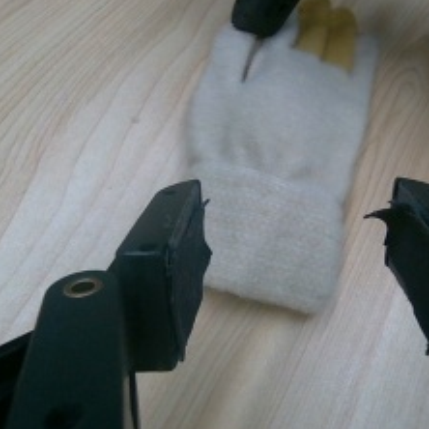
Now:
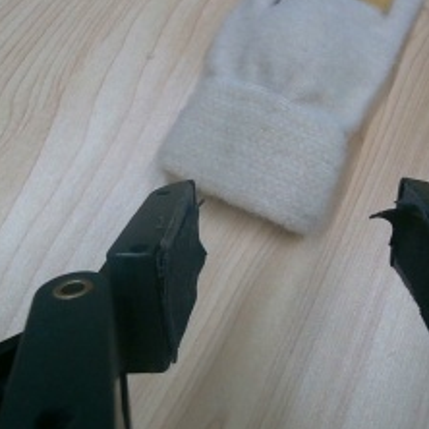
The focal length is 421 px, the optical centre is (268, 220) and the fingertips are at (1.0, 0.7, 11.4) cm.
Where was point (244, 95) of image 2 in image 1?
[236, 180]
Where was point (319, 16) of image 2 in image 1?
[294, 88]
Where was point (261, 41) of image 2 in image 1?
[243, 121]
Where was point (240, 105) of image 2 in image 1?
[234, 191]
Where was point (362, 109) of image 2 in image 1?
[348, 173]
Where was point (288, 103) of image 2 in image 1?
[282, 182]
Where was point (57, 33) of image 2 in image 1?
[42, 92]
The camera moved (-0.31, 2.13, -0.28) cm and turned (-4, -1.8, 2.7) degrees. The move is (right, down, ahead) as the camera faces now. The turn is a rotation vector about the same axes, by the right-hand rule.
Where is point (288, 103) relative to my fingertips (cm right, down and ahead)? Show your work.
Same point in image 1: (282, 182)
Lens distortion: small
With the camera's turn undone = (282, 182) rotated by (4, 1.8, -2.7) degrees = (293, 151)
Disparity in y = 151 − 103 = 48 px
Pixels from centre = 151 − 220 = -69 px
Depth = (focal length × move down − pixels from centre × move ahead) / disparity = (421 × 2.13 − (-69) × (-0.28)) / 48 = (896.73 − 19.32) / 48 = 877.41 / 48 = 18.3 cm
Right of the camera = (x − centre x) × depth / focal length = (288 − 268) × 18.3 / 421 = 0.9 cm
Down from the camera = (y − centre y) × depth / focal length = (103 − 220) × 18.3 / 421 = -5.1 cm
From the fingertips = (right, down, depth) − fingertips = (0.9, -5.1, 18.3) − (1.0, 0.7, 11.4) = (-0.1, -5.8, 6.9) cm
Between the fingers? no
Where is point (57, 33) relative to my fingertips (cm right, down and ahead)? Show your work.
Same point in image 1: (42, 92)
Lens distortion: small
With the camera's turn undone = (42, 92) rotated by (4, 1.8, -2.7) degrees = (47, 72)
Disparity in y = 72 − 33 = 39 px
Pixels from centre = 72 − 220 = -148 px
Depth = (focal length × move down − pixels from centre × move ahead) / disparity = (421 × 2.13 − (-148) × (-0.28)) / 39 = (896.73 − 41.44) / 39 = 855.29 / 39 = 21.9 cm
Right of the camera = (x − centre x) × depth / focal length = (57 − 268) × 21.9 / 421 = -11.0 cm
Down from the camera = (y − centre y) × depth / focal length = (33 − 220) × 21.9 / 421 = -9.7 cm
From the fingertips = (right, down, depth) − fingertips = (-11.0, -9.7, 21.9) − (1.0, 0.7, 11.4) = (-12.0, -10.4, 10.5) cm
Between the fingers? no
